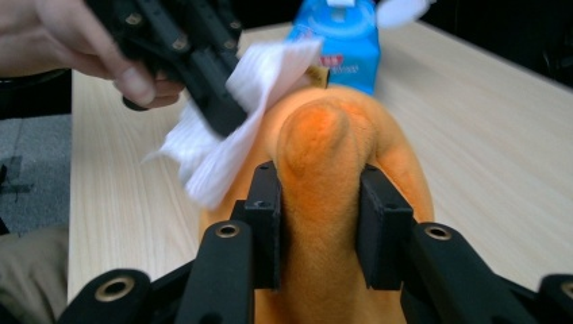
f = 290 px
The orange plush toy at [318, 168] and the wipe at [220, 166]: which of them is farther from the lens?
The wipe.
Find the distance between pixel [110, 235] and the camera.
0.229 m.
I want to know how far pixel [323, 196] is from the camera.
0.083 m.
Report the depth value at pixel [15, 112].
1.104 m.
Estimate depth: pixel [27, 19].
0.197 m.
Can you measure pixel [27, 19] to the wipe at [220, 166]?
0.192 m.
